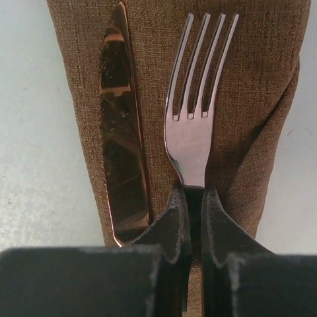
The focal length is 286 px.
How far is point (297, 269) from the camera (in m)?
0.032
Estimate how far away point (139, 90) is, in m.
0.132
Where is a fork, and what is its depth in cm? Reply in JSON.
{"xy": [191, 125], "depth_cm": 14.0}
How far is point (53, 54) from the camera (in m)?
0.125
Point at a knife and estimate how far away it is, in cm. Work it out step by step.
Location: (120, 152)
Edge pixels: (100, 125), (139, 122)
Size in pixels = sqrt((139 - 100)**2 + (125 - 122)**2) = 39 px
True size ~ 1.8 cm
Depth = focal length * true size / size in pixels = 286 * 1.8 / 39 = 13.2 cm
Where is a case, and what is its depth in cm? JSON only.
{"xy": [253, 112], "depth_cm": 14.4}
